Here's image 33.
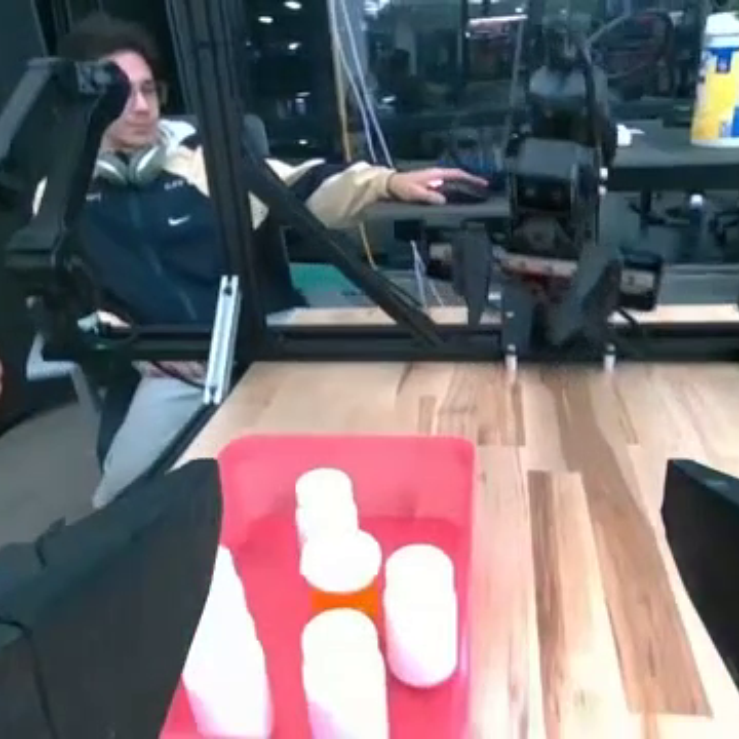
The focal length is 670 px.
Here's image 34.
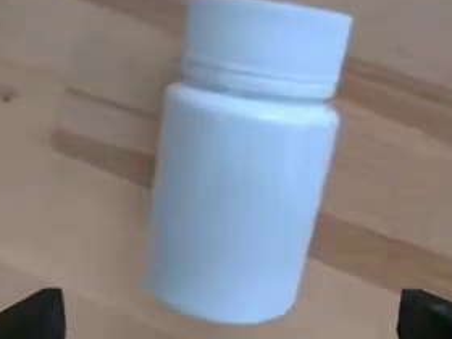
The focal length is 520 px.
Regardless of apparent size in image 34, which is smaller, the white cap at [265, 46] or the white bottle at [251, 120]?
the white cap
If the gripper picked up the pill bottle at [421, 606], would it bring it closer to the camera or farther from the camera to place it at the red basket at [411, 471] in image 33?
farther
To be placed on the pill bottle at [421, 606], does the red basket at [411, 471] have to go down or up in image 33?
down
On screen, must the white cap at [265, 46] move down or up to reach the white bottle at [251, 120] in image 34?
down
